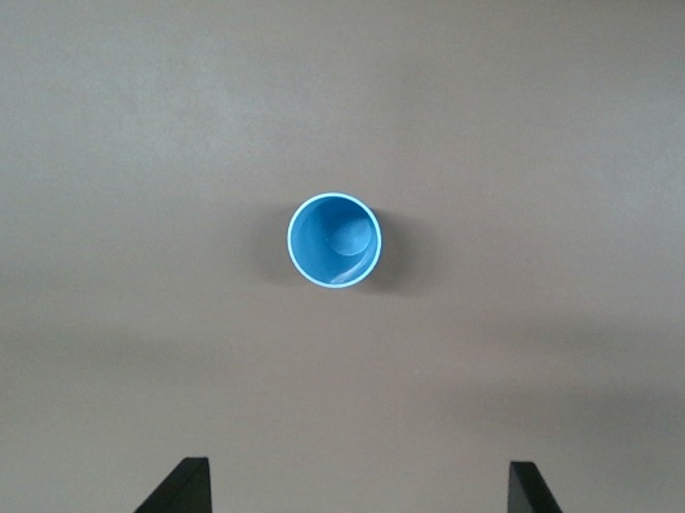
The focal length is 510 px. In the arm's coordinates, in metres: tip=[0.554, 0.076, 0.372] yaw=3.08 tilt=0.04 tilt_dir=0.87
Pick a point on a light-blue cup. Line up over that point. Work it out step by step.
Light-blue cup: at (334, 236)
Where the gripper would land: (393, 290)
Gap right in the picture ~ -0.060 m
Gap up in the picture ~ 0.057 m
Picture right, in the arm's axes = (cos(yaw), sin(yaw)) = (cos(3.08), sin(3.08)) = (-0.998, 0.062)
Picture up, in the arm's axes = (-sin(yaw), cos(yaw)) = (-0.062, -0.998)
Move = gap right * picture right + gap up * picture up = -0.060 * (-0.998, 0.062) + 0.057 * (-0.062, -0.998) = (0.056, -0.061) m
New position = tip + move = (0.554, 0.076) + (0.056, -0.061) = (0.610, 0.015) m
Length of the move = sqrt(0.056**2 + (-0.061)**2) = 0.083 m
Already lined up (within 0.02 m)? 0.083 >= 0.02, so no
